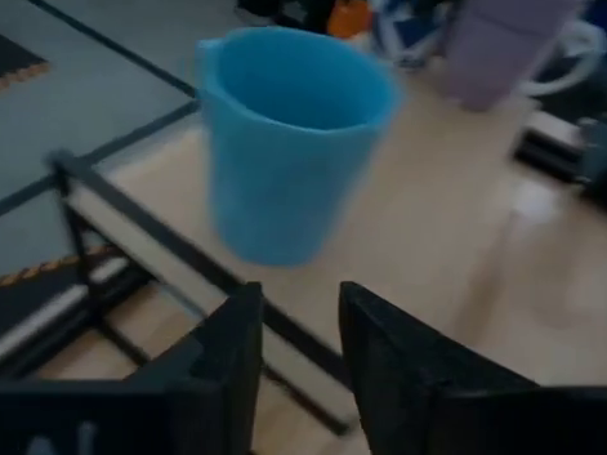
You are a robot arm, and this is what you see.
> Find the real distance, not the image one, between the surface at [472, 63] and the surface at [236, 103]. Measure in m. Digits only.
0.289
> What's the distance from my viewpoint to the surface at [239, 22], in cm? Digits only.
272.7
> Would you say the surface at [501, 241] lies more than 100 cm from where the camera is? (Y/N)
N.
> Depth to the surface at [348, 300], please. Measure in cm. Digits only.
9.7
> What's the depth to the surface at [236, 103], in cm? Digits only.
15.8
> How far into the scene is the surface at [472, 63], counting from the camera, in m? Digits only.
0.372
